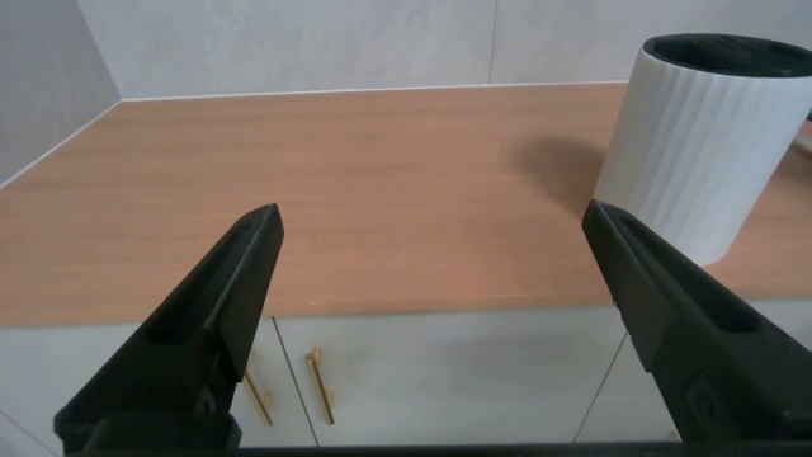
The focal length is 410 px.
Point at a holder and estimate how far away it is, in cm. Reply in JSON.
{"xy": [698, 140], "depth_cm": 35.9}
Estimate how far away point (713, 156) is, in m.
0.361
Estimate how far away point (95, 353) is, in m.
0.436
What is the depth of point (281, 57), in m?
0.832
